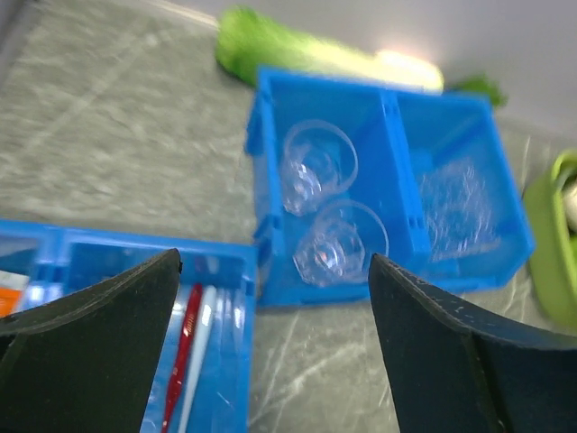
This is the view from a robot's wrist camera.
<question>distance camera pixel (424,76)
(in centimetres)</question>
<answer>roughly 56cm</answer>
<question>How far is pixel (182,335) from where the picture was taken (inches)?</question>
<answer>roughly 14in</answer>
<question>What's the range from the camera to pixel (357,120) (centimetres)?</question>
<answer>roughly 44cm</answer>
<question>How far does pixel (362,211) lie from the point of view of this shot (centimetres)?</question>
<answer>roughly 44cm</answer>
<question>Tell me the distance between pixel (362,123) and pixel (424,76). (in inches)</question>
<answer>roughly 8in</answer>
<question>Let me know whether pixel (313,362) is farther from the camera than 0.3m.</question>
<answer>yes</answer>
